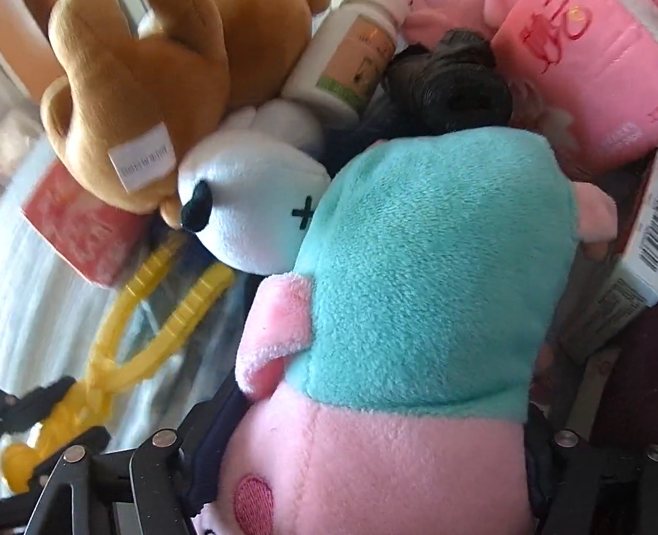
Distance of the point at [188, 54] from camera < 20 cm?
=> yes
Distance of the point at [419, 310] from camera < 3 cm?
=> no
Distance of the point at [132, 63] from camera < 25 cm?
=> yes
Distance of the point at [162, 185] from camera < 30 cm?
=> yes
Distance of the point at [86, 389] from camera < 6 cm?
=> no
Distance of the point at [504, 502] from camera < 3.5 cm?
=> no
